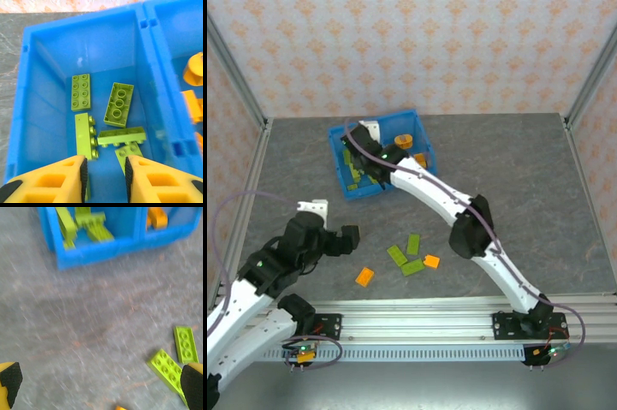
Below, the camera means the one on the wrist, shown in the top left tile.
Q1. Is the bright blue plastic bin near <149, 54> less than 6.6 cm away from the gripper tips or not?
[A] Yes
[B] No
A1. B

